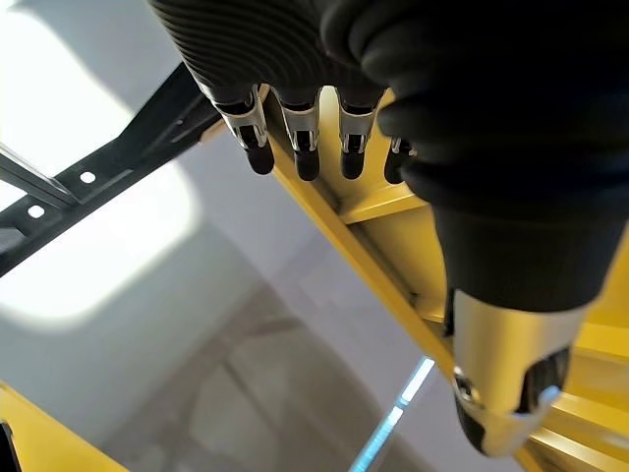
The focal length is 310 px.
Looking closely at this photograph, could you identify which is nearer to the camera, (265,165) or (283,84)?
(283,84)

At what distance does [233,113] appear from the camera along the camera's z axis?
0.127 metres

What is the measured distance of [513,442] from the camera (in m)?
0.072

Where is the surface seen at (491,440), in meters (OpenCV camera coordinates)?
(0.040, 0.044, 0.073)

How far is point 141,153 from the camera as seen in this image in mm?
444

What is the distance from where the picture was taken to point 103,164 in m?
0.441

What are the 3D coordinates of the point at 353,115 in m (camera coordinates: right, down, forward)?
(0.015, -0.066, 0.148)

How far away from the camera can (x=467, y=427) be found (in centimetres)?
7.7

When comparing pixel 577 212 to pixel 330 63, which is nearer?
pixel 577 212

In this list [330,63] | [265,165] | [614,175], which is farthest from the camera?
[265,165]

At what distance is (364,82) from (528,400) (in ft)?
0.290

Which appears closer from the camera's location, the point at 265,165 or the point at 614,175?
the point at 614,175

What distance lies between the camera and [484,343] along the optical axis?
6.2cm

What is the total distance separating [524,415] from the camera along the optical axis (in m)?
0.066

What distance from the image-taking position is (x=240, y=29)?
0.234 feet

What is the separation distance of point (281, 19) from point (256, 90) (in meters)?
0.061

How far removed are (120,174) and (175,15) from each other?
46.1 centimetres

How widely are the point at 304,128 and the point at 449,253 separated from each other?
4.89 inches

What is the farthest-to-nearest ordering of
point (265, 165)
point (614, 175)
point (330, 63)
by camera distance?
1. point (265, 165)
2. point (330, 63)
3. point (614, 175)

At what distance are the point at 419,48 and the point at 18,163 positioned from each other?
0.431m

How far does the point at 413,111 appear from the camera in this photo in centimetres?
5.4

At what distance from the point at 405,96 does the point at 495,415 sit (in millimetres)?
69

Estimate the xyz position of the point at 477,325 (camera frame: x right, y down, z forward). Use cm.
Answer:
(3.1, 1.4, 6.1)
